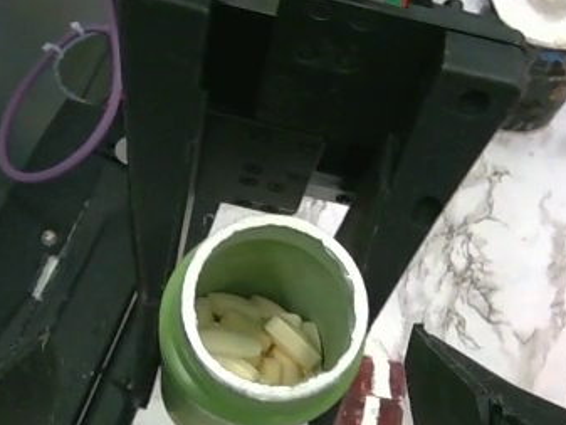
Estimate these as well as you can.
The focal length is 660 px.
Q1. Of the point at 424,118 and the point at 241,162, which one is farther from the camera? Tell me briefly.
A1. The point at 241,162, I'd say.

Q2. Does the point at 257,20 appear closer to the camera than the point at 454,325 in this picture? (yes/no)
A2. Yes.

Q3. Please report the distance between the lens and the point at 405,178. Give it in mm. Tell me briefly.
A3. Depth: 176 millimeters.

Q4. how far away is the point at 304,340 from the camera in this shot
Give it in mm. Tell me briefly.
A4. 170 millimeters.

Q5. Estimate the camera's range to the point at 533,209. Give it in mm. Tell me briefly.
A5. 557 millimeters.

